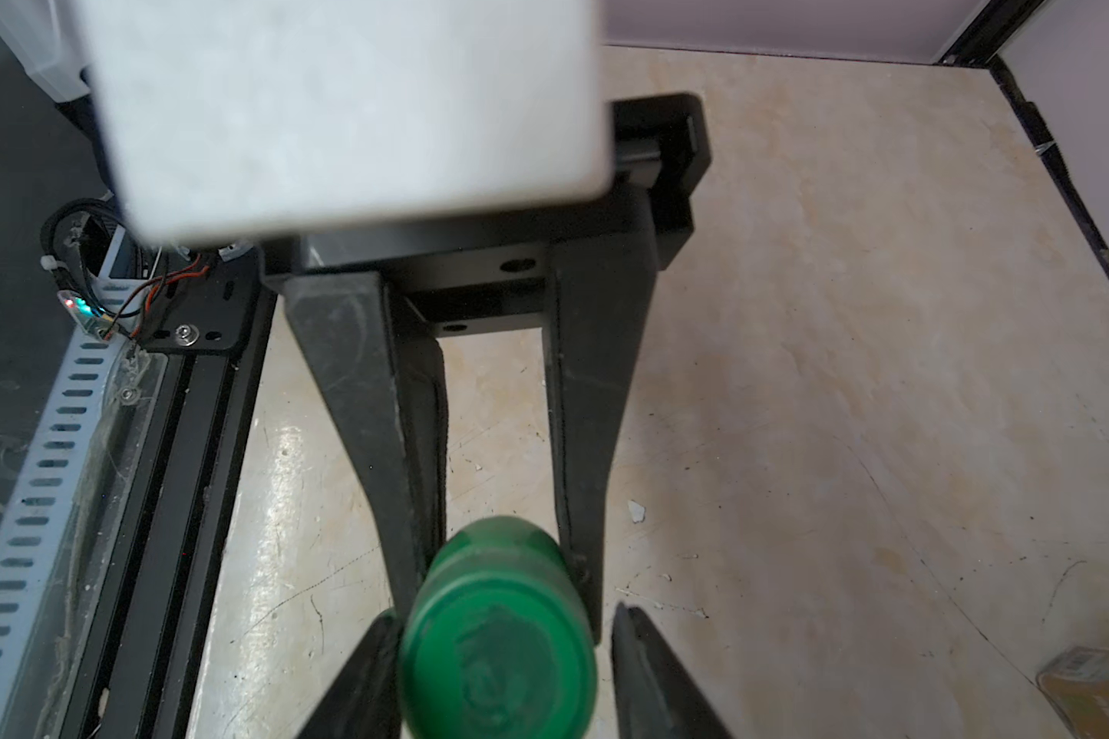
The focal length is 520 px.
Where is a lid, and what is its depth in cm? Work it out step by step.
Pixel: (496, 691)
Endpoints: (399, 652), (595, 652)
Apparent span = 595 - 399 = 196 px
True span ~ 3.2 cm
Depth = focal length * true span / apparent span = 520 * 3.2 / 196 = 8.5 cm
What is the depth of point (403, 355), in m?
0.104
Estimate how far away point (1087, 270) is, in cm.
45.5
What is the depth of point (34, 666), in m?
0.284
